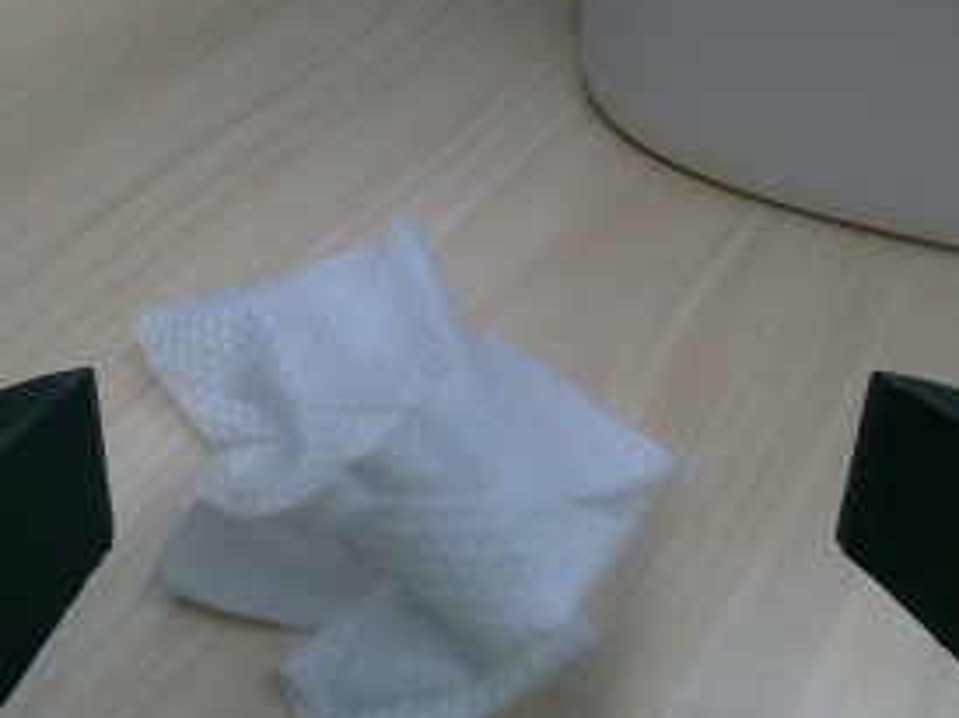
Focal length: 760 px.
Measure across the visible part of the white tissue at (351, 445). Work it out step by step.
Physical size: about 10.4 cm
Edge pixels: (222, 292), (545, 675)
Size in the image = sqrt((545 - 222)^2 + (675 - 292)^2) = 501 px
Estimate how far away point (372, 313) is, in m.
0.18
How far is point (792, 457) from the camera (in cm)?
17.1
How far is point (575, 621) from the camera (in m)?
0.14
